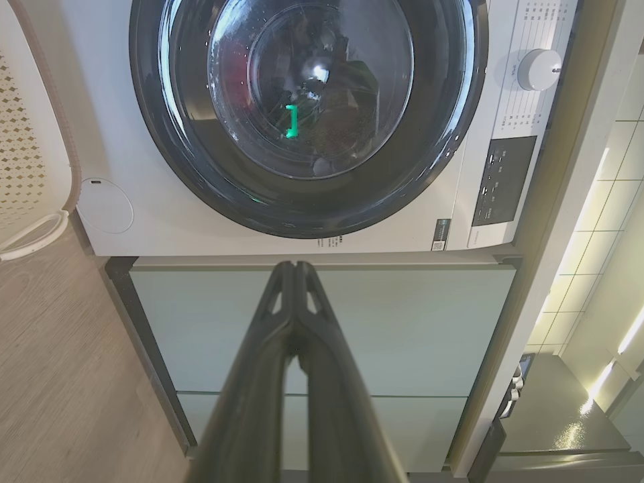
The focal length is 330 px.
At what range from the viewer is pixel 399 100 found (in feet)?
1.603

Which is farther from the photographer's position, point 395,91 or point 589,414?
point 589,414

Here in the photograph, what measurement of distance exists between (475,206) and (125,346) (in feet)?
2.795

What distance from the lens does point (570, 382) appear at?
1.067 meters

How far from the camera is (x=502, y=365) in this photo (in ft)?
2.558

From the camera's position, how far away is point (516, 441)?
95.3 centimetres

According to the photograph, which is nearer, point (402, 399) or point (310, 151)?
point (310, 151)

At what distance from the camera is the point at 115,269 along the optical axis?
2.235 ft

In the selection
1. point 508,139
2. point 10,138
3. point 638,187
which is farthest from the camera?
point 638,187

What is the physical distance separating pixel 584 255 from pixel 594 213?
5.03 inches

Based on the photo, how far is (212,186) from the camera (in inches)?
20.08

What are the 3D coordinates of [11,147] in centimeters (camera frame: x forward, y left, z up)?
(41.1, 42.6, 12.9)

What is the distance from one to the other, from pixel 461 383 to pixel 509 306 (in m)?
0.253

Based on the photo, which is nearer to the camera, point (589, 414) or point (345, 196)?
point (345, 196)

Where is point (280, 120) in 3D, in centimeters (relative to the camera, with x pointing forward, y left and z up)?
(51.4, 6.7, 19.2)

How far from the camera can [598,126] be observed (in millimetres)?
475

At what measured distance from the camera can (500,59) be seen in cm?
44.8

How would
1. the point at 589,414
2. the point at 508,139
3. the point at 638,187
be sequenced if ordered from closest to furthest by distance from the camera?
the point at 508,139, the point at 638,187, the point at 589,414

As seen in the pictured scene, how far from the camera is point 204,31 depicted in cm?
43.0

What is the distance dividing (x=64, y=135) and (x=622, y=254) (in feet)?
3.889

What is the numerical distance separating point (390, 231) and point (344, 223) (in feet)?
0.302

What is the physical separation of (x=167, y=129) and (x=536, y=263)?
2.231 feet

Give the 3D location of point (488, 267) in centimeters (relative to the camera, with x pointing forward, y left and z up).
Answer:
(65.6, -32.3, -5.0)
